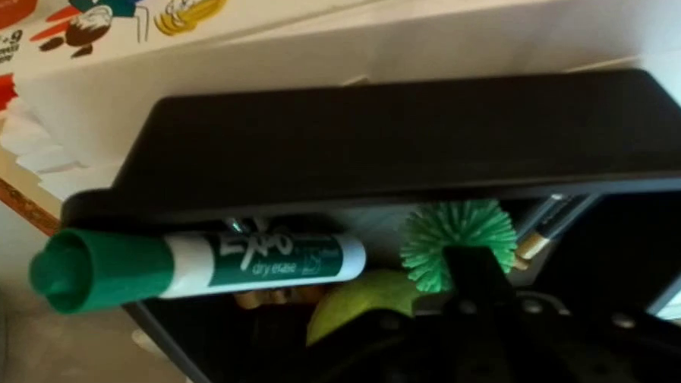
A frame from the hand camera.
1. Find a green spiky ball. Give the pixel, then the depth in m.
<455, 225>, 0.167m
2. Find a black tray. Give the pixel, then the depth in m.
<367, 145>, 0.137m
3. Pixel <666, 1> is it farther from camera than pixel <82, 349>? (yes/no)
No
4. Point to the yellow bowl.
Not visible
5. From the camera's point of view, which is nearer: pixel <95, 256> or pixel <363, 231>?
pixel <95, 256>
6. Check whether the camera can see a marker. (yes/no)
Yes
